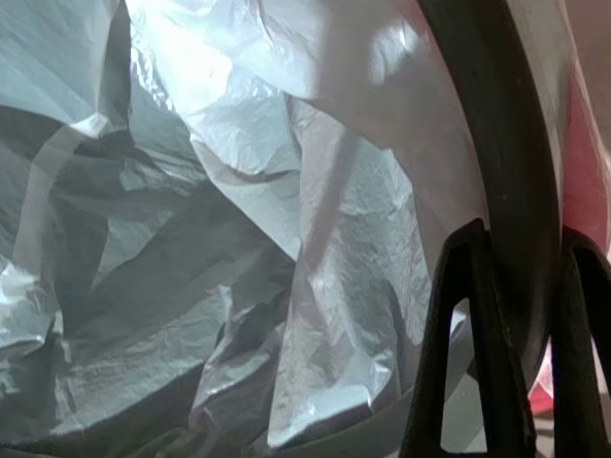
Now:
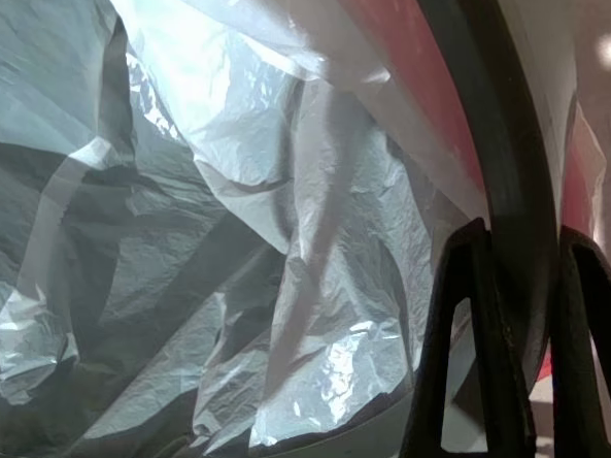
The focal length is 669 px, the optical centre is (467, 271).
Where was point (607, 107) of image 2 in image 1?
out of view
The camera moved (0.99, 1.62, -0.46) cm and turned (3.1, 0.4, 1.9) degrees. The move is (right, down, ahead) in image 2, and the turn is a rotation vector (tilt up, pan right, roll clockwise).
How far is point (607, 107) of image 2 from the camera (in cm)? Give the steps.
Match in image 1: out of view, so can't triangulate
Depth ≈ 41.8 cm
